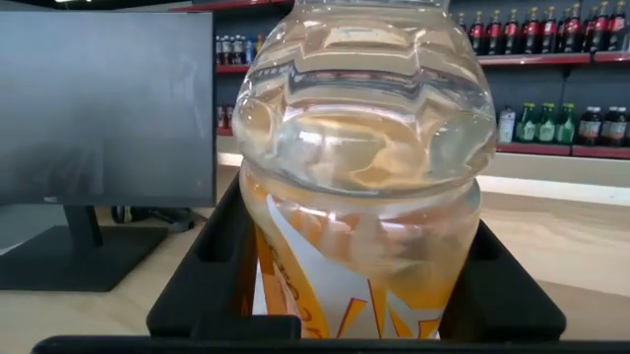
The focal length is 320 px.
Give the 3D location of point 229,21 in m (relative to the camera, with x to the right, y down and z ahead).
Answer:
(-0.498, -0.952, 1.968)

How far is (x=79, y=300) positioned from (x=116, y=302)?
5.5 cm

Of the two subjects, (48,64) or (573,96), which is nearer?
(48,64)

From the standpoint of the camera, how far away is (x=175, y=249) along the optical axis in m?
0.575

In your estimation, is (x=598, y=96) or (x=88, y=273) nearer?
(x=88, y=273)

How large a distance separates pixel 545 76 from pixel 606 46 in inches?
9.95

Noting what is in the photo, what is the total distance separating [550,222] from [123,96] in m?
0.648

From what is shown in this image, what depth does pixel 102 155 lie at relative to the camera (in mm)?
491

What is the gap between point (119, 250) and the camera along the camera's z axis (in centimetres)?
54.8

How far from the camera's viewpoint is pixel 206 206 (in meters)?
0.489

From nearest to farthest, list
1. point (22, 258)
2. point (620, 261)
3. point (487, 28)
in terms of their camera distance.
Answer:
point (620, 261), point (22, 258), point (487, 28)

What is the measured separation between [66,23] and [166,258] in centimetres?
39.1

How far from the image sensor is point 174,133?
48.1 cm

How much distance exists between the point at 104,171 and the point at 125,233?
0.537 ft

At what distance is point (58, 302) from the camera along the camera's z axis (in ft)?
1.451

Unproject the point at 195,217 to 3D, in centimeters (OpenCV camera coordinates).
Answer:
(-23.8, 8.4, 66.4)

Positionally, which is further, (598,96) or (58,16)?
(598,96)

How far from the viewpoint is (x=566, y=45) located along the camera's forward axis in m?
1.423

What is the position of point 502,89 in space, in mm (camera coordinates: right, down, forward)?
(1016, -462, 1705)

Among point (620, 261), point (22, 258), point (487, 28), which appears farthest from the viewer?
point (487, 28)

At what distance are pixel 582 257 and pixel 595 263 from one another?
0.053 ft

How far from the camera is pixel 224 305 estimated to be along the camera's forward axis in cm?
6.9

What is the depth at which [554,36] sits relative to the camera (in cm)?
142.9
